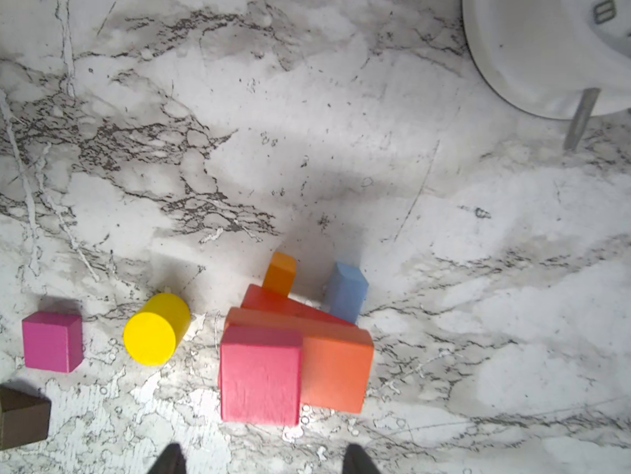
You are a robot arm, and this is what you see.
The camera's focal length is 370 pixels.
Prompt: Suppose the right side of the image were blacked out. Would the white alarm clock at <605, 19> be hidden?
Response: yes

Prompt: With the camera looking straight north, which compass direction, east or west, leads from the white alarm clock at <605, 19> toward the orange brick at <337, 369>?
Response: west

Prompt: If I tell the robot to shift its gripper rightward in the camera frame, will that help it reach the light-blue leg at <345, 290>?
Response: yes

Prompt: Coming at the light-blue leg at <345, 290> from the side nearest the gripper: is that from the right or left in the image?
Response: left

